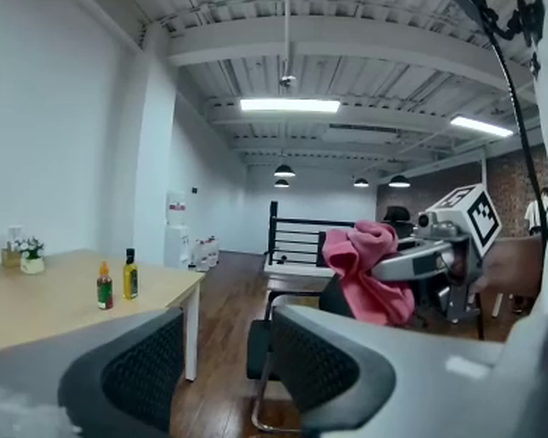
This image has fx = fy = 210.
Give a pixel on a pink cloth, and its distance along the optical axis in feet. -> (364, 273), 0.8 feet
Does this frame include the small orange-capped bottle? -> Yes
